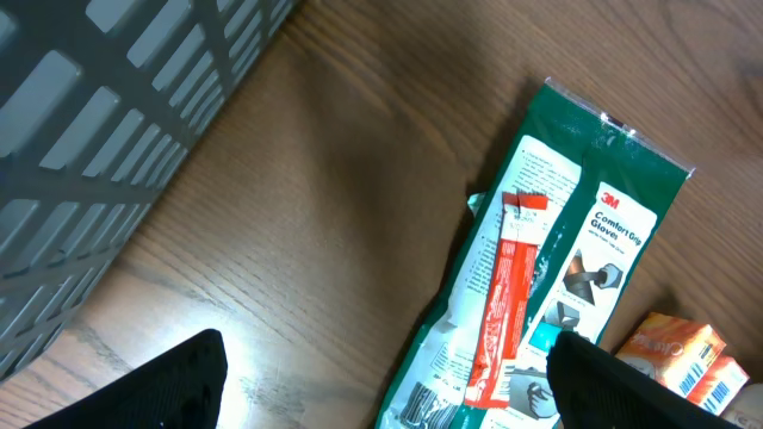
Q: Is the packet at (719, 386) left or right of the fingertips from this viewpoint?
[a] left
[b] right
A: b
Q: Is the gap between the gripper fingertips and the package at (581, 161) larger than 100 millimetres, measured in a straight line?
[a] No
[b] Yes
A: b
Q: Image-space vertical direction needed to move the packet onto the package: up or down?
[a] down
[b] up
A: b
